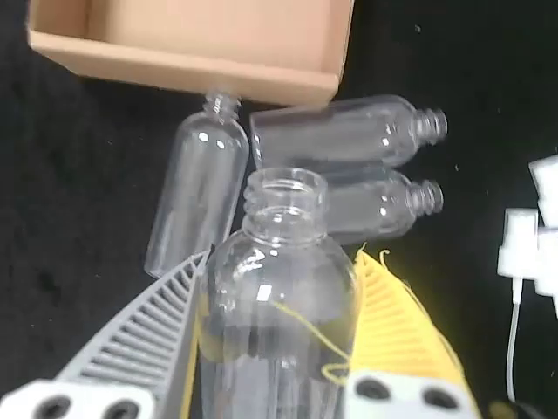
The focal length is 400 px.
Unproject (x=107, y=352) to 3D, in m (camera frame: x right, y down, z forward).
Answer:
(-0.035, 0.032, 0.086)

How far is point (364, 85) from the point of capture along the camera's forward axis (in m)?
0.254

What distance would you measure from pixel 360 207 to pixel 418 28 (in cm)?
12.2

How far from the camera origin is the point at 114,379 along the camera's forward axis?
0.264 feet

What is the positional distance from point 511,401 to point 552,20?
249 millimetres

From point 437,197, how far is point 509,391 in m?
0.135

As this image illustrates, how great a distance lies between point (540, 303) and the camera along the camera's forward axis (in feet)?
0.842

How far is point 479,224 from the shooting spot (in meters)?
0.256

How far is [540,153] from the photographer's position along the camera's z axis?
0.842 ft

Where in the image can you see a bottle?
[279,315]

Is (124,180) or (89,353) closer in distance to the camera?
(89,353)

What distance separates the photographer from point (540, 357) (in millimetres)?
256

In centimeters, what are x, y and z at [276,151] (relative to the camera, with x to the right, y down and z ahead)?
(0.5, -3.0, 22.9)

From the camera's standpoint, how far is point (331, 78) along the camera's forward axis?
18.2 cm

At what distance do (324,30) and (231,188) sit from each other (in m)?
0.110

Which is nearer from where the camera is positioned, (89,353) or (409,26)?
(89,353)

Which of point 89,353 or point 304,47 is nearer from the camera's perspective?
point 89,353

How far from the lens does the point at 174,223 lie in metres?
0.241
